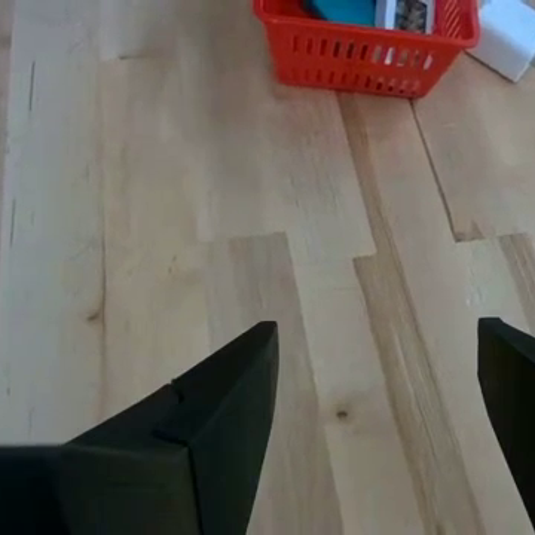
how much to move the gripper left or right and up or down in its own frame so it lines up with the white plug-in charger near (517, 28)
Right 9.6 cm / up 8.6 cm.
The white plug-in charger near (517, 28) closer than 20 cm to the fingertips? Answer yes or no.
No.
